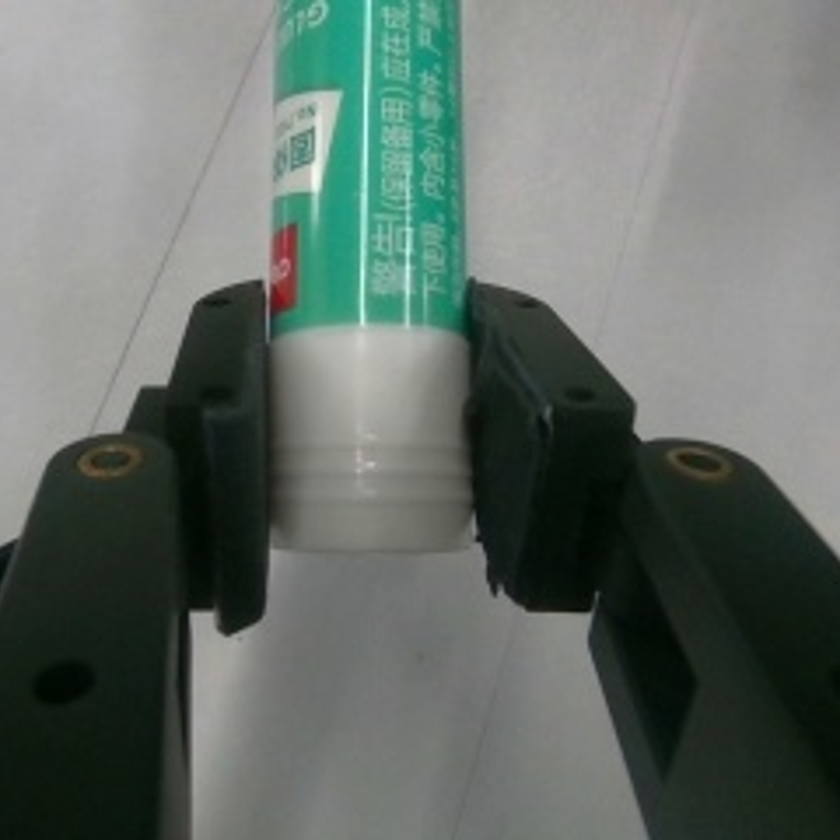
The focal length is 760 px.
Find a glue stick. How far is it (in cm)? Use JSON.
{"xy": [369, 460], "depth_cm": 7.9}
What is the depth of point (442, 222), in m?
0.085
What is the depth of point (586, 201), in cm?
16.8
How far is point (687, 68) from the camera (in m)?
0.176
